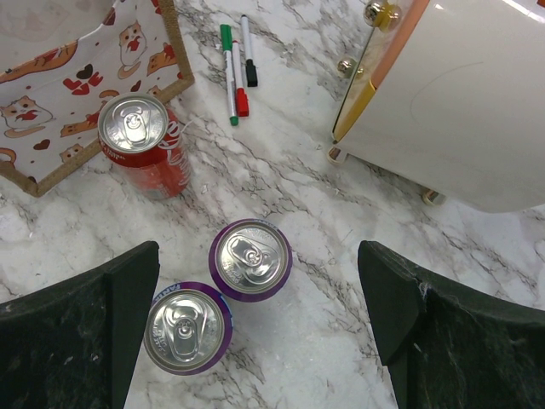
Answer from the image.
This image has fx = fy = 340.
Q: How far are the gripper fingertips from the purple can near (250,260)?
A. 101 millimeters B. 69 millimeters C. 47 millimeters
A: A. 101 millimeters
Q: How far are the gripper fingertips from the bag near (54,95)?
A. 504 millimeters B. 234 millimeters
A: B. 234 millimeters
Q: How far are the gripper fingertips from the red can near (139,131)?
A. 75 millimeters B. 170 millimeters C. 113 millimeters
A: B. 170 millimeters
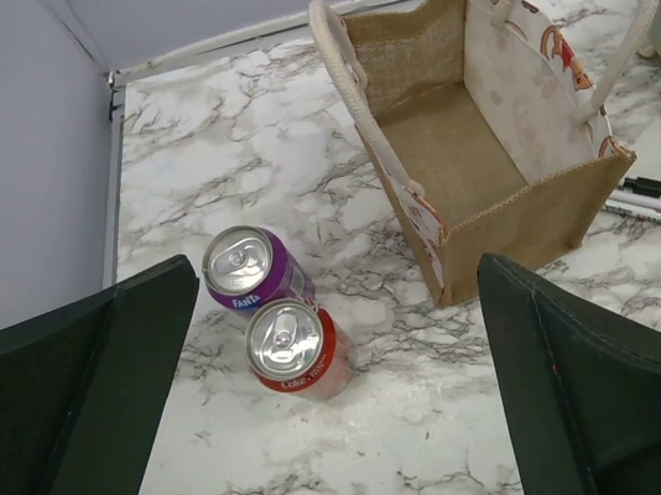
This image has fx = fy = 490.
Q: How far are the gripper fingertips from the canvas bag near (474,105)?
A. 838 millimeters B. 1209 millimeters C. 580 millimeters D. 402 millimeters
A: D. 402 millimeters
Q: How far are the gripper fingertips from the white handle near (328,31)?
A. 62 millimeters B. 152 millimeters C. 97 millimeters D. 40 millimeters
A: B. 152 millimeters
Q: How far are the gripper fingertips from the red can near (298,349)?
A. 189 millimeters B. 316 millimeters
A: A. 189 millimeters
